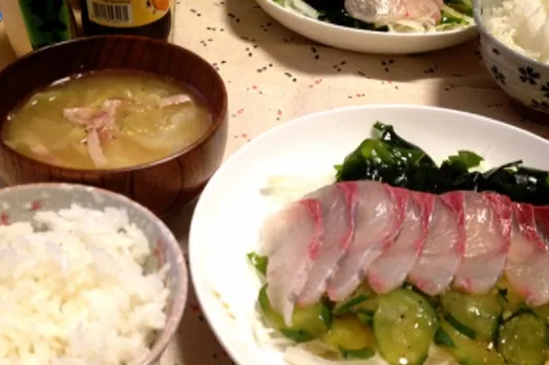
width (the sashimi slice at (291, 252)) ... 2.6 cm
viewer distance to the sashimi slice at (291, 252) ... 43.2 cm
